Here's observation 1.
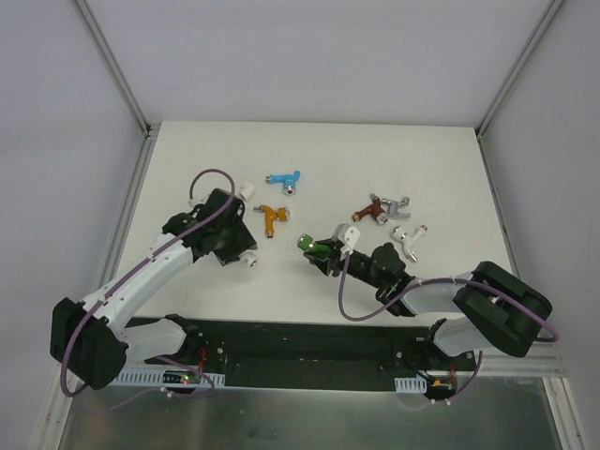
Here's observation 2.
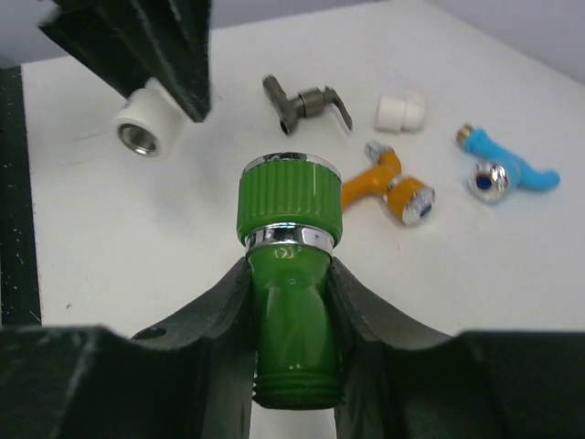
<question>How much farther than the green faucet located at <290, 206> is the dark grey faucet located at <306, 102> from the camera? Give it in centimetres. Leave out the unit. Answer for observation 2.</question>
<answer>29.8</answer>
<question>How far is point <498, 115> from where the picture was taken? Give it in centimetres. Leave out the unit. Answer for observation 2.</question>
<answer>44.6</answer>
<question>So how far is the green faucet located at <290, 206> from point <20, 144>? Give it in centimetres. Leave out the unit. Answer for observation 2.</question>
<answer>41.6</answer>
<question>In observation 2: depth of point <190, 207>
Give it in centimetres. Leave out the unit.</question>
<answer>33.5</answer>
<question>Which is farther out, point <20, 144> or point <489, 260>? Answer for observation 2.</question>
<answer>point <20, 144></answer>
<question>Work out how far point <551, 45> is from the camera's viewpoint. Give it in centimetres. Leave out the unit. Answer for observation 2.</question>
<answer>52.7</answer>
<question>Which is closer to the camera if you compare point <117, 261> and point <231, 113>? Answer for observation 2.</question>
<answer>point <117, 261></answer>
